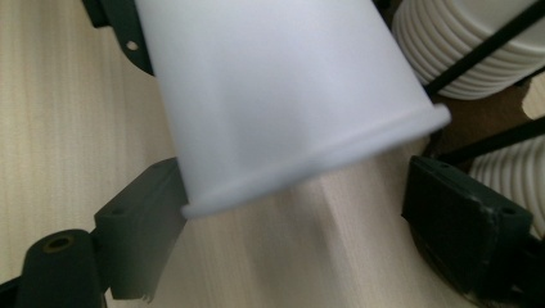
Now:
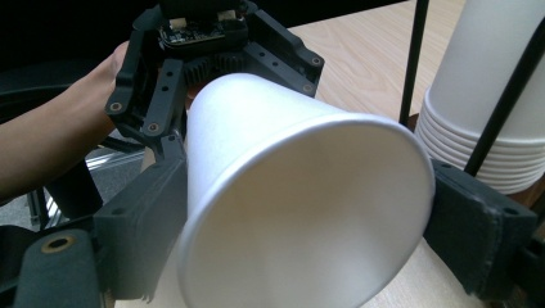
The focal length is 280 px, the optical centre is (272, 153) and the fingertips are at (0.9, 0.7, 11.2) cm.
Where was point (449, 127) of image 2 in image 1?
[457, 12]
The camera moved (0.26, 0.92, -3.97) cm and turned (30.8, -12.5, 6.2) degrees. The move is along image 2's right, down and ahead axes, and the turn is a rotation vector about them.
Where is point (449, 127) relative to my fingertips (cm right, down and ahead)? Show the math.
In image 1: (457, 12)
Lens distortion: small
With the camera's turn undone = (457, 12) rotated by (-30.8, 12.5, -6.2) degrees = (516, 142)
Parallax in x = 516 − 449 = 67 px
Pixels from centre = 516 − 272 = 244 px
Depth = (focal length × move right − pixels from centre × move ahead) ÷ parallax = (280 × 0.26 − 244 × (-3.97)) ÷ 67 = (72.8 − (-968.68)) ÷ 67 = 1041.48 ÷ 67 = 15.5 cm
Right of the camera = (x − centre x) × depth ÷ focal length = (449 − 272) × 15.5 ÷ 280 = 9.8 cm
Down from the camera = (y − centre y) × depth ÷ focal length = (127 − 153) × 15.5 ÷ 280 = -1.4 cm
Offset = (right, down, depth) − fingertips = (9.8, -1.4, 15.5) − (0.9, 0.7, 11.2) = (8.9, -2.1, 4.3) cm
Is that point where the fingertips would close? no
